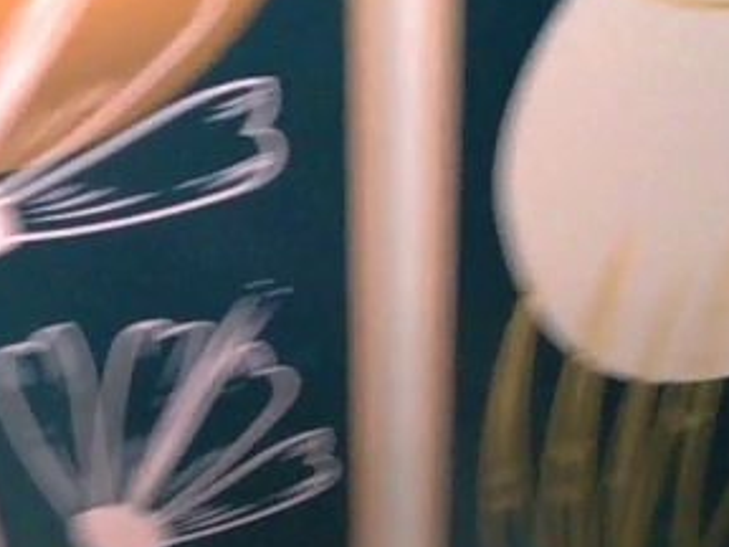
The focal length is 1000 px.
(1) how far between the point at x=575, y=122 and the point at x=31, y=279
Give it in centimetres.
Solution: ~24.4 centimetres
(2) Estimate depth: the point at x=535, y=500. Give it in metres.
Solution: Looks like 0.524 metres.
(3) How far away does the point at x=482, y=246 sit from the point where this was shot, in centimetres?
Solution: Roughly 46.2 centimetres from the viewpoint.
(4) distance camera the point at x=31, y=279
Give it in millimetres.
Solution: The depth is 393 millimetres.
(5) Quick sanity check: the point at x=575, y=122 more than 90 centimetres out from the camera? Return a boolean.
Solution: false
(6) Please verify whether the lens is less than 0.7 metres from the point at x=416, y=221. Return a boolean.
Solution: true
